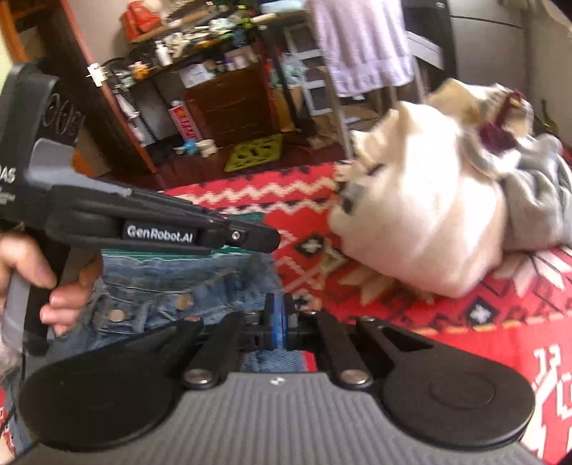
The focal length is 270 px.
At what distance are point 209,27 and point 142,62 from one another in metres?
0.684

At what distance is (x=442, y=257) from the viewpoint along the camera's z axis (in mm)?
144

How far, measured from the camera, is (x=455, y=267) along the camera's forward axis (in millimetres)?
144

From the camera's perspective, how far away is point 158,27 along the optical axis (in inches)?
52.33

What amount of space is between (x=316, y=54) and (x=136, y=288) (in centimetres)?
168.9

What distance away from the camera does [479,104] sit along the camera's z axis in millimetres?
132

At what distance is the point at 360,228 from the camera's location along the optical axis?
16.5 centimetres

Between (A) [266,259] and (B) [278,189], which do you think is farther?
(B) [278,189]

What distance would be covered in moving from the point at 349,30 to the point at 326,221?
75.0cm

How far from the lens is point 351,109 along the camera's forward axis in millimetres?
1465

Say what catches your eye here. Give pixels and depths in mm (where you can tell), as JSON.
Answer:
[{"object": "blue denim garment", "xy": [167, 286], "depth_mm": 247}, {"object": "red patterned blanket", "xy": [464, 322], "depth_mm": 146}, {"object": "grey garment", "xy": [536, 200]}]

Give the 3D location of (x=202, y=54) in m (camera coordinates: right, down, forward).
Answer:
(-0.504, -1.201, 1.414)

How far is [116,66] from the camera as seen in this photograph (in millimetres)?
1528

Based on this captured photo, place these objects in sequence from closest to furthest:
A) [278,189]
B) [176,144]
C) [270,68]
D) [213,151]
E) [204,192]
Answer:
1. [278,189]
2. [204,192]
3. [270,68]
4. [213,151]
5. [176,144]

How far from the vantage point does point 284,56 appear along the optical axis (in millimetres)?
1358

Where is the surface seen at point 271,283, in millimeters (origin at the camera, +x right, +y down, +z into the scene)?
(-5, 38, 209)

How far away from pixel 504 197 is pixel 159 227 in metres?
0.226

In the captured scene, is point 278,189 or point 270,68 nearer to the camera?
point 278,189
